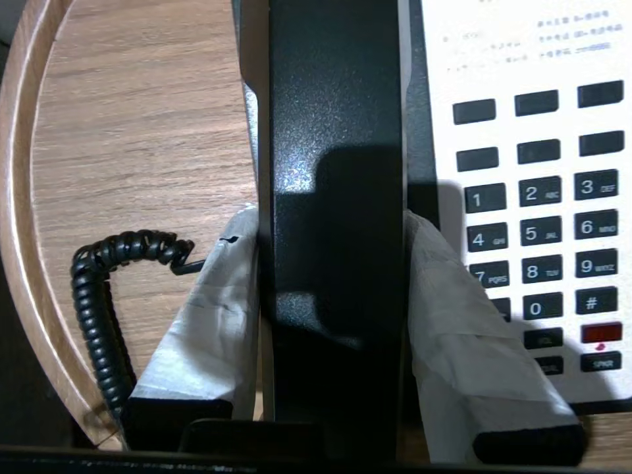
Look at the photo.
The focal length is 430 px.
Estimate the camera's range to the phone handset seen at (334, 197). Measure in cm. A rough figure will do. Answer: 11cm.
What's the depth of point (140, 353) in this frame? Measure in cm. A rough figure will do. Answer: 22cm.
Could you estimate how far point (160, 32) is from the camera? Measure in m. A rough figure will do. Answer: 0.21m.
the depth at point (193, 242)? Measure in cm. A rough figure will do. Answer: 21cm.
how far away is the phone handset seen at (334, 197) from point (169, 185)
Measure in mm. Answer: 132mm.
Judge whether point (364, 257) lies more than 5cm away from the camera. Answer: Yes.
